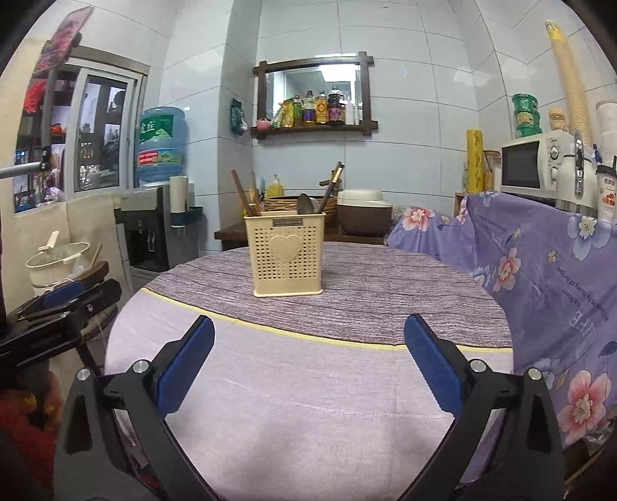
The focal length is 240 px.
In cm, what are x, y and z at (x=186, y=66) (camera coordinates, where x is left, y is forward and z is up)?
(73.0, 95.3, 108.5)

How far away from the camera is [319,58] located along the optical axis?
1121 millimetres

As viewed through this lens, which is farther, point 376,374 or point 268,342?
point 268,342

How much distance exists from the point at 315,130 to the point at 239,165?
491 mm

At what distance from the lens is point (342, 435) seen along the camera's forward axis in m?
0.161

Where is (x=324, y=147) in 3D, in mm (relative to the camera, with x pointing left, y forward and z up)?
(-93, 1331, 609)

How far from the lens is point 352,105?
1.159 m

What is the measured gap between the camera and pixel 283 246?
1.369 feet

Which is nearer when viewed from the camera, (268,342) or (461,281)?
(268,342)

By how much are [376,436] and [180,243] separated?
1.165m

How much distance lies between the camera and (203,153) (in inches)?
42.35

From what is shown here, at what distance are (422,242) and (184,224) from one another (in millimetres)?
1024

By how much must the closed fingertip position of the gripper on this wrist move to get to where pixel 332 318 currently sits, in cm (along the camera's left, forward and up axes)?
(-3.6, 23.8, -7.5)

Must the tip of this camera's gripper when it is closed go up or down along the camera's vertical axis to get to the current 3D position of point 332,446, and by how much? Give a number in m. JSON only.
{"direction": "down", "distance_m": 0.133}

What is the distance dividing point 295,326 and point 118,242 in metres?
1.173

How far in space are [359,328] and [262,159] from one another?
1.348 meters

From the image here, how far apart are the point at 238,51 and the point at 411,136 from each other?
3.874 ft

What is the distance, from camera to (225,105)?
104.5 cm

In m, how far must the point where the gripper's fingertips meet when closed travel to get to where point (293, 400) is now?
0.144

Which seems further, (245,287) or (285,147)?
(285,147)

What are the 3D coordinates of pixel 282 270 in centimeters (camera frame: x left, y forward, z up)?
(4.8, 43.4, -4.0)

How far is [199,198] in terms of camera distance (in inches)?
45.09

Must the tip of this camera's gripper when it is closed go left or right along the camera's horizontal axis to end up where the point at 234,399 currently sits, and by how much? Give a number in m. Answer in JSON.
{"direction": "left", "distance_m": 0.079}

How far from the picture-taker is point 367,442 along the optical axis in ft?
0.491

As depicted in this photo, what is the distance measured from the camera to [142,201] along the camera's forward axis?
2.925ft

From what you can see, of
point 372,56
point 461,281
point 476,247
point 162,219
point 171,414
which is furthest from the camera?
point 372,56

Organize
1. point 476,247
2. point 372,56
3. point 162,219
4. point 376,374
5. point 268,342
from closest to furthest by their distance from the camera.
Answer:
point 376,374
point 268,342
point 476,247
point 162,219
point 372,56
